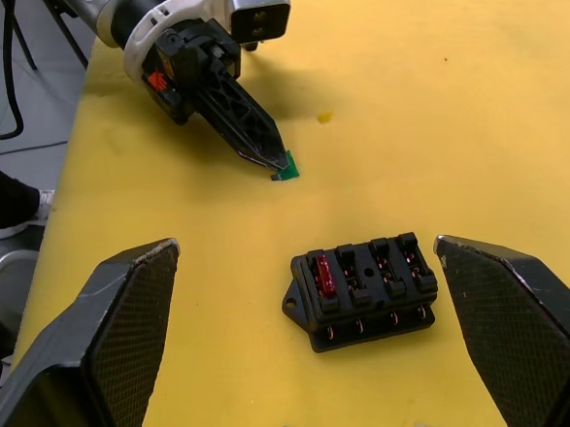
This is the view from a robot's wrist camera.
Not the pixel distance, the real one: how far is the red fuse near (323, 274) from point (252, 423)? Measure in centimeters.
7.5
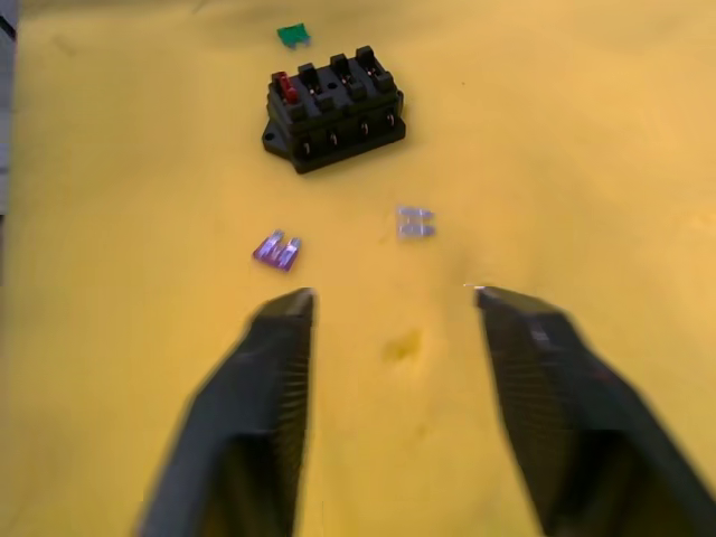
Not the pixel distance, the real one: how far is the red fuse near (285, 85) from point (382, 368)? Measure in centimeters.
14.1
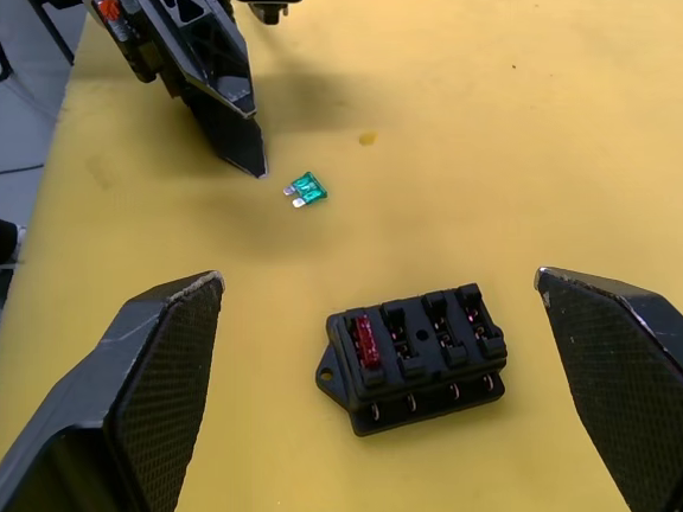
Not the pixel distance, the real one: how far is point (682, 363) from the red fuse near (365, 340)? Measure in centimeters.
11.3
